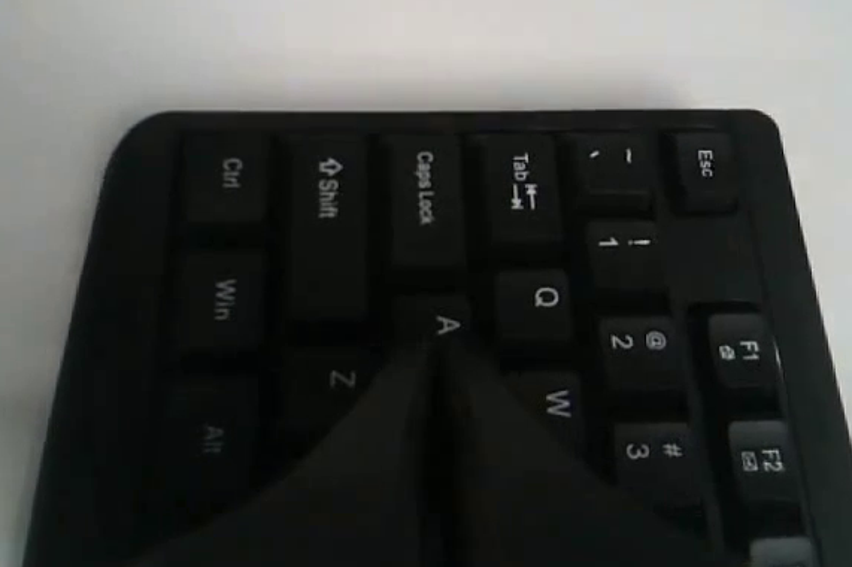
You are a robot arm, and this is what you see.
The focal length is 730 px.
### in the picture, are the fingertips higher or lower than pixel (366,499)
higher

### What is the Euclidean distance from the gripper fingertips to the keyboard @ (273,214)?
50 millimeters

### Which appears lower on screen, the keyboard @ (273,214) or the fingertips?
the fingertips

